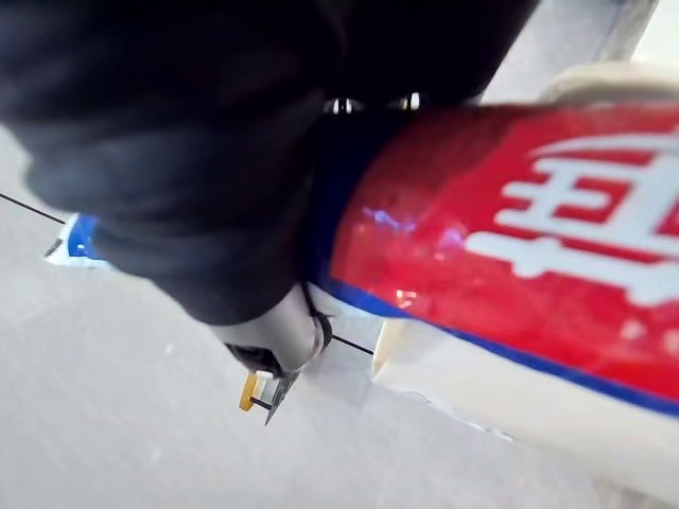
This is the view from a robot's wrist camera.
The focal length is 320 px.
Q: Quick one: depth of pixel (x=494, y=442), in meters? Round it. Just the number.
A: 0.48
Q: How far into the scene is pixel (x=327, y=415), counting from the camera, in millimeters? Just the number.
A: 569
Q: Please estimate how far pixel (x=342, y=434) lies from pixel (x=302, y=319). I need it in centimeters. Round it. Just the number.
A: 56
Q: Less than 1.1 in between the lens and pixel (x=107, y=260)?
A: No
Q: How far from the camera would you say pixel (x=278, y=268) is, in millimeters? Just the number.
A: 72
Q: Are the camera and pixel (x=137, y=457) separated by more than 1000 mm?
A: No
